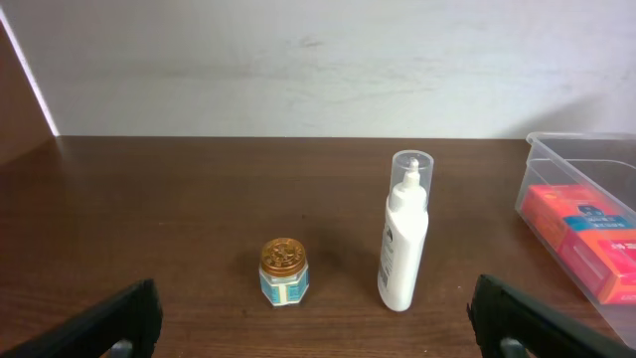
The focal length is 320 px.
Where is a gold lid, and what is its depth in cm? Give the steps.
Pixel: (283, 259)
Endpoints: (261, 257), (305, 257)
Span in the image = 305 − 261 = 44 px
Actual span ≈ 3.7 cm
Distance = focal length × actual span / span in the image = 320 × 3.7 / 44 = 26.9 cm
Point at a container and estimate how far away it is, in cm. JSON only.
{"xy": [577, 193], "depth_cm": 30.7}
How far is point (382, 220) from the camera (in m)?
0.402
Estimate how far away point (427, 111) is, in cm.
60.0
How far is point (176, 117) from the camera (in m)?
0.628
